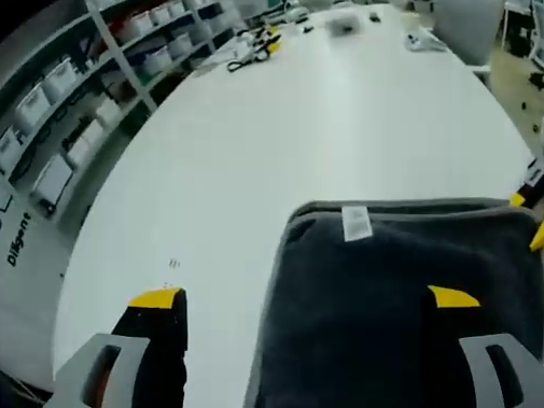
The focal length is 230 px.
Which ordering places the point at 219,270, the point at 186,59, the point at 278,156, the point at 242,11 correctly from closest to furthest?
the point at 219,270 < the point at 278,156 < the point at 186,59 < the point at 242,11

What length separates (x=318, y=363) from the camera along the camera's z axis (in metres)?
0.182

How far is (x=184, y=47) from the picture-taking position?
2.411 m

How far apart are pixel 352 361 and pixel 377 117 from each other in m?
0.369

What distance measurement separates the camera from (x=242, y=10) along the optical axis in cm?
354.3

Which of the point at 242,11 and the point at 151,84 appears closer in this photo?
the point at 151,84

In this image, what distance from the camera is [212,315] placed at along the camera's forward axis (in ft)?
0.880

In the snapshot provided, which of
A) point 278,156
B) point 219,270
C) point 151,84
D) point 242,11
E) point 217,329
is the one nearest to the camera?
point 217,329

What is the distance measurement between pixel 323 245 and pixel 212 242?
0.170m

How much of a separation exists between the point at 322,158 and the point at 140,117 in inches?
104.47

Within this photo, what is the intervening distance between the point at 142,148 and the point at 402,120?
0.767 meters

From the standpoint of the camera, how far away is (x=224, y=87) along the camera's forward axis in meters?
0.696

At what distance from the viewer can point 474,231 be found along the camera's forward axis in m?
0.176

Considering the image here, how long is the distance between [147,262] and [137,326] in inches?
13.67

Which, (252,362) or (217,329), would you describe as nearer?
(252,362)

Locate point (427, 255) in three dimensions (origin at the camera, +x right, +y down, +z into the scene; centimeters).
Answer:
(15.8, 5.7, 19.4)

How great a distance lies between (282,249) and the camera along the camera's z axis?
10.59 inches

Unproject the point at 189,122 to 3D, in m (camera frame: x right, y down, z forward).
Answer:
(-0.258, -0.242, 0.634)

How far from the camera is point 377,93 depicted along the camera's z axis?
39.0cm

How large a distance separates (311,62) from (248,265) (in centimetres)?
59.0

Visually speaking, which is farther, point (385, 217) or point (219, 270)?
point (219, 270)

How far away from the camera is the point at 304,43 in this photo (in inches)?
28.60

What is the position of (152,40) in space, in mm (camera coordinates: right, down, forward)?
(-1852, -2304, 2363)
